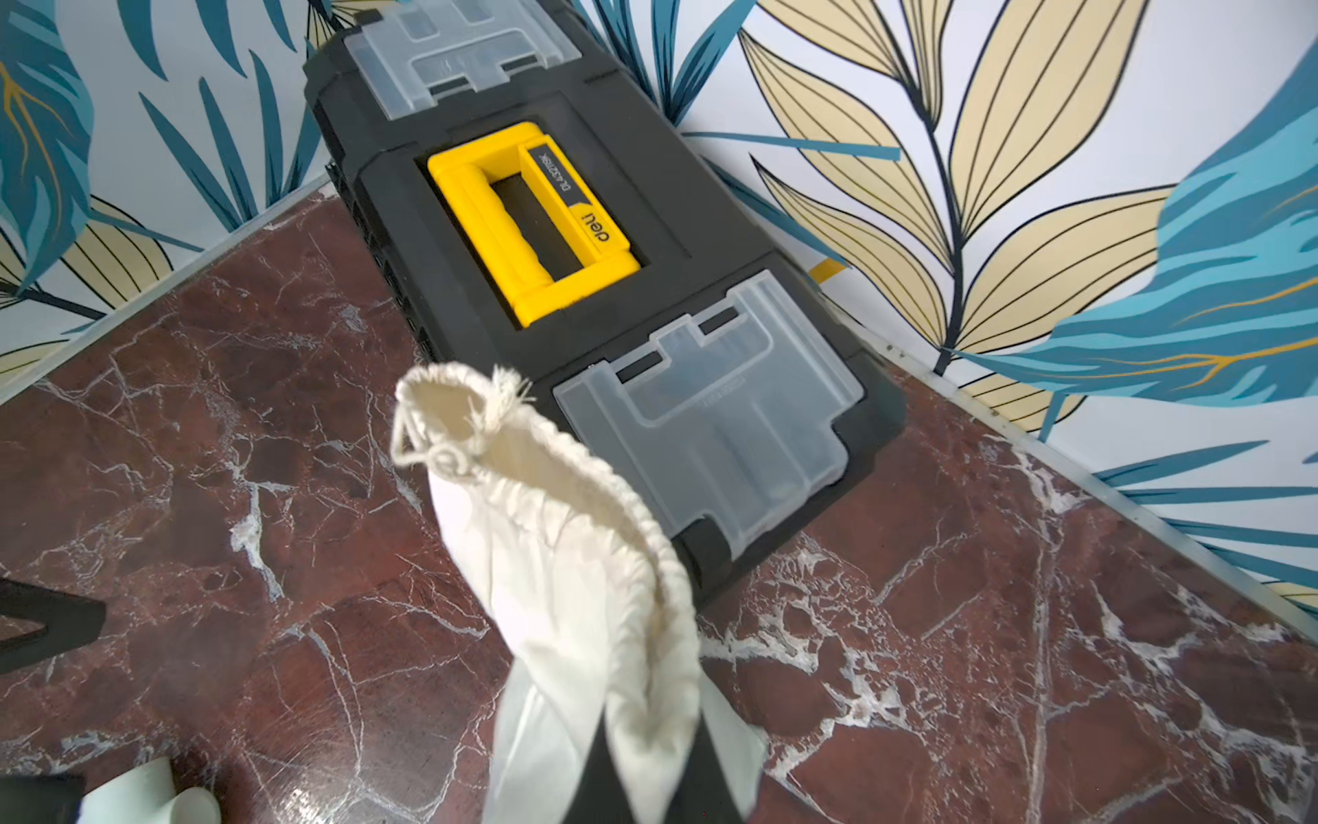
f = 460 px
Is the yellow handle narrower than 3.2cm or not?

no

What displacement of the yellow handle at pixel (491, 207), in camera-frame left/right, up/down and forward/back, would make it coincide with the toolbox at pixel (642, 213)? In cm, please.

8.2cm right, 0.1cm down and 0.7cm forward

